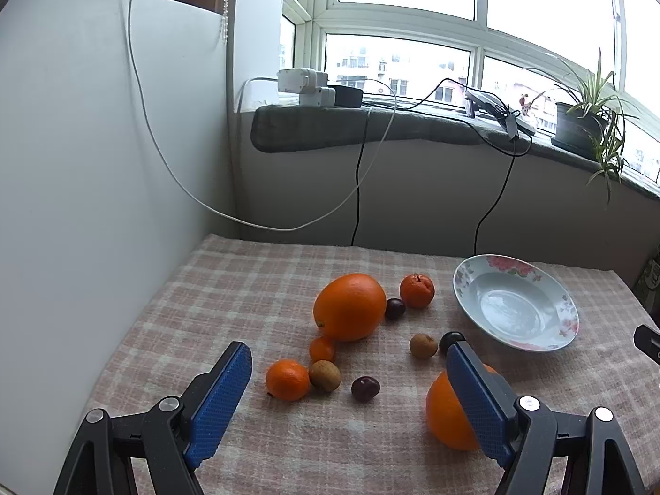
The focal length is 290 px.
If a lidar swept both from the same distance, which of the large orange at 350,308 or the tiny orange fruit at 288,382 would it hit with fewer beams? The tiny orange fruit
If this photo were cropped to just its right half, would most of the plate at 507,295 survive the crop? Yes
